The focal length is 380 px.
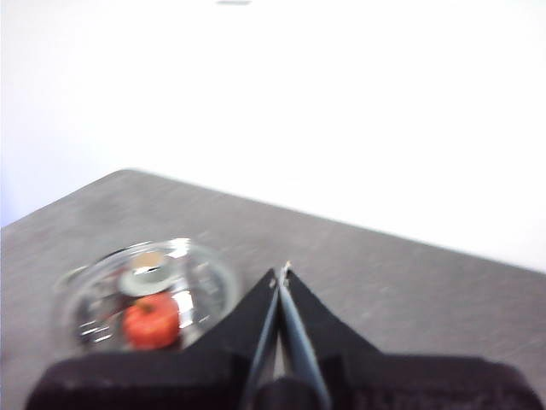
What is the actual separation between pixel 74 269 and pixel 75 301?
0.259 meters

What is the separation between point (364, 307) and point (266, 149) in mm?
446

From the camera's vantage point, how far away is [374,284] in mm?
744

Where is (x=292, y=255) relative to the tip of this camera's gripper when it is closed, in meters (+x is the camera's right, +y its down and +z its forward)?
(0.026, 0.085, 0.679)

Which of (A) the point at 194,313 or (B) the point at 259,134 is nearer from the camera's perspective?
(A) the point at 194,313

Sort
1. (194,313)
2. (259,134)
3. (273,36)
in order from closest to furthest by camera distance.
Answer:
(194,313) → (273,36) → (259,134)

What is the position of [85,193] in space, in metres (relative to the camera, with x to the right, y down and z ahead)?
(-0.511, -0.027, 1.018)

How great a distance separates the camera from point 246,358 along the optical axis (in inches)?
2.86

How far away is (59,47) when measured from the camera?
3.399ft

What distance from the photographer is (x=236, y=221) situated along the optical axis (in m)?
0.918

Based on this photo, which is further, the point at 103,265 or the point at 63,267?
the point at 63,267

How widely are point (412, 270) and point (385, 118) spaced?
1.030 feet

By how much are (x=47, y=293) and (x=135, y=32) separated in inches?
24.45

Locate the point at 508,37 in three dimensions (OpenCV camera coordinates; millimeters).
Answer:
(377, -276, 637)

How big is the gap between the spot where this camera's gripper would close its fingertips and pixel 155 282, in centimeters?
40.3

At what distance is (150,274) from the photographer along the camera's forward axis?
1.608 ft

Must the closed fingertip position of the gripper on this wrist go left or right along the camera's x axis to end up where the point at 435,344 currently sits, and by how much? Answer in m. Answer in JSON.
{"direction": "right", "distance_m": 0.252}

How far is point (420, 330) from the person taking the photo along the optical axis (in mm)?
650

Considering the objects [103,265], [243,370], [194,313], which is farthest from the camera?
[194,313]

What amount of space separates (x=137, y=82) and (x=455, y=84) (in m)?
0.752

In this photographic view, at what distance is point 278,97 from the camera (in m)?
0.864

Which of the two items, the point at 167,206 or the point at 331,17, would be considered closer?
the point at 331,17

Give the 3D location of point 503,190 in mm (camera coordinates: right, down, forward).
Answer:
(437, -27, 755)

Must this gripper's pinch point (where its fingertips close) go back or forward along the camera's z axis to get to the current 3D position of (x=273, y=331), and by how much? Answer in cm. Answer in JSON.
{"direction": "back", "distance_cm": 2.2}

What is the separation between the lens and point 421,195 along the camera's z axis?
2.725 ft

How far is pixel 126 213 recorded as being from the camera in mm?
940

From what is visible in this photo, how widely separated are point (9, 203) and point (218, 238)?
3.569ft
